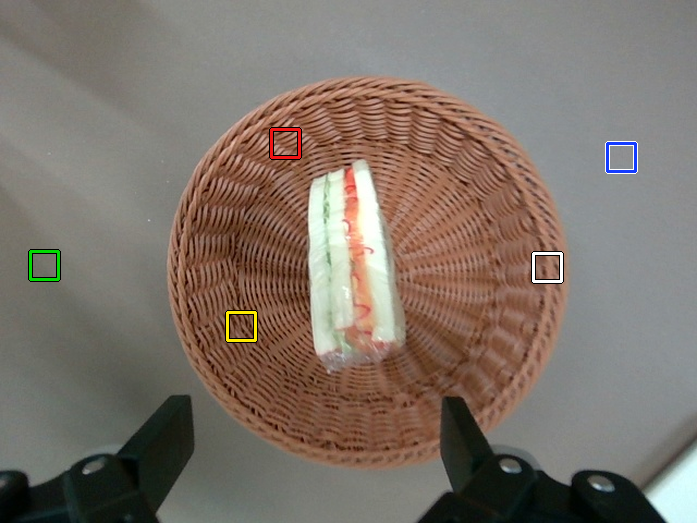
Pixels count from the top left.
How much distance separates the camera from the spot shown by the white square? around 293 millimeters
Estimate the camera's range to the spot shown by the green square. around 385 millimeters
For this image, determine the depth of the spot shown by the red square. around 320 millimeters
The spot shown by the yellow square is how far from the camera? around 363 millimeters
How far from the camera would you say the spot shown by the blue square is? around 333 millimeters
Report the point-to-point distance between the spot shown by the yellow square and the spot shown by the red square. around 158 millimeters
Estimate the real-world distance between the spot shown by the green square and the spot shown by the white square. around 429 millimeters
